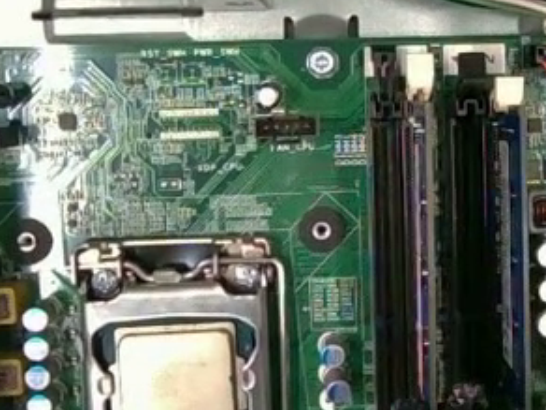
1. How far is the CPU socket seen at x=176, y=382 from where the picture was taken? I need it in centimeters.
19.8 cm
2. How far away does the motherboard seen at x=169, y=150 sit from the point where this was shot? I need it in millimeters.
196 mm
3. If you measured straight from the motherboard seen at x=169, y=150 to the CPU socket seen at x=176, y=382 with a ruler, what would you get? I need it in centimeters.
5.9 cm
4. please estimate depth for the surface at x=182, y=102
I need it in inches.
7.6 in
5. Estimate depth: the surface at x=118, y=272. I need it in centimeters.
19.8 cm
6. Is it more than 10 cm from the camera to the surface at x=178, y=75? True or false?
True
